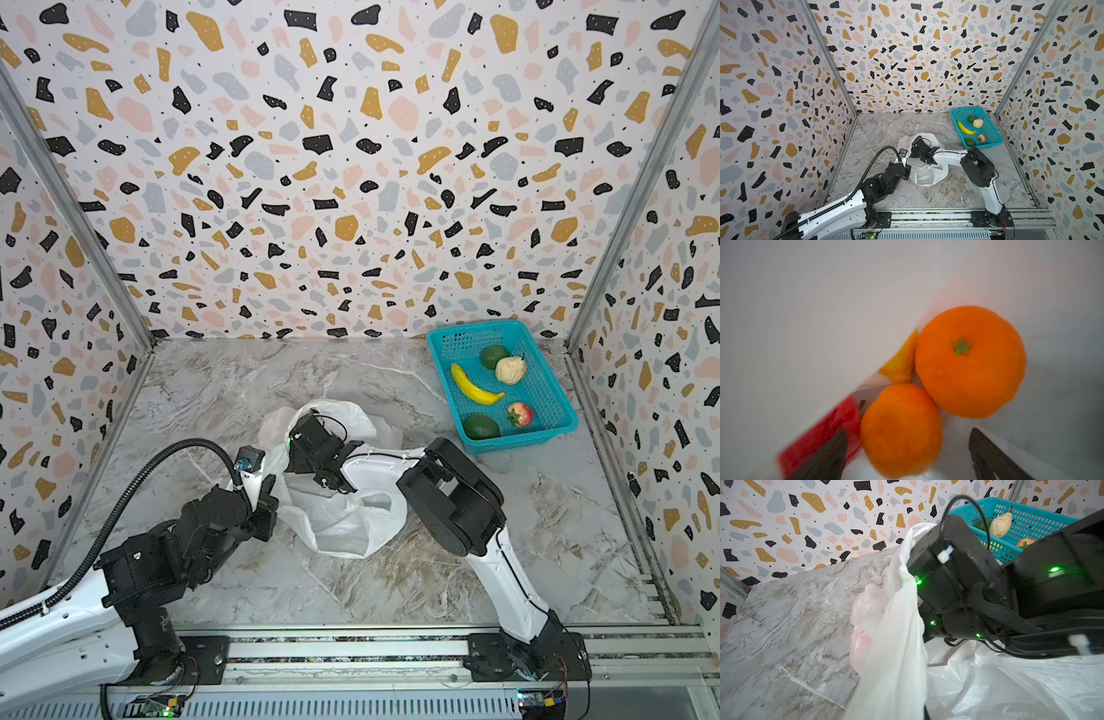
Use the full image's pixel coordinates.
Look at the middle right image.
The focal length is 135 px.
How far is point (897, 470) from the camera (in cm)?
8.8
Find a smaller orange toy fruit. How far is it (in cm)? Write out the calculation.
Position in the image: (898, 412)
Opposite edges: (860, 435), (942, 427)
Span in pixels = √((942 - 860)² + (435 - 427)²) = 82 px
Real span ≈ 6.1 cm
Distance from the camera = focal length · real span / span in pixels = 135 · 6.1 / 82 = 10.0 cm
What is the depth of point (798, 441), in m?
0.090
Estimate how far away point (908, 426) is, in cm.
9.1
